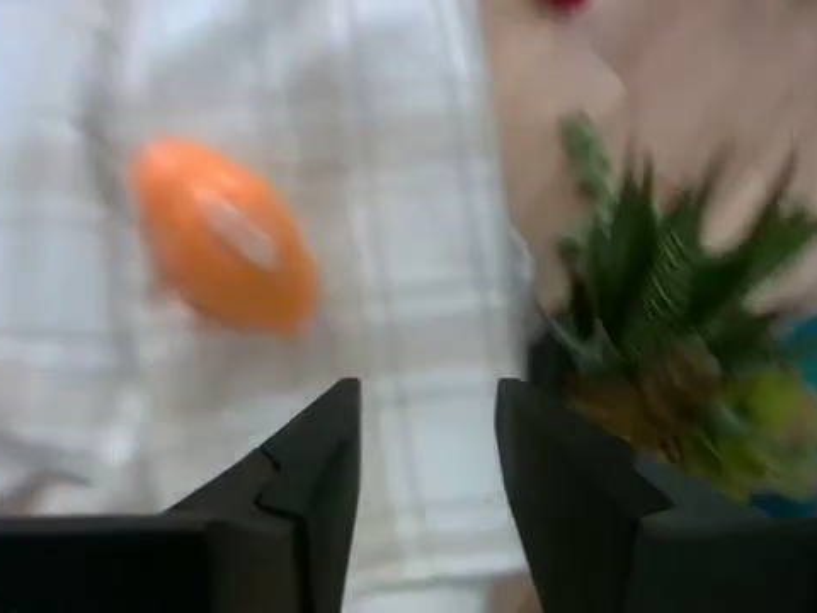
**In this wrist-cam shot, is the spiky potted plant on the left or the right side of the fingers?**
Right

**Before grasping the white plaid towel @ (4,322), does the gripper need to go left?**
Yes

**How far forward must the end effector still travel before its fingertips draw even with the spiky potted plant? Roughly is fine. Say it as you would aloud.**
Five centimetres

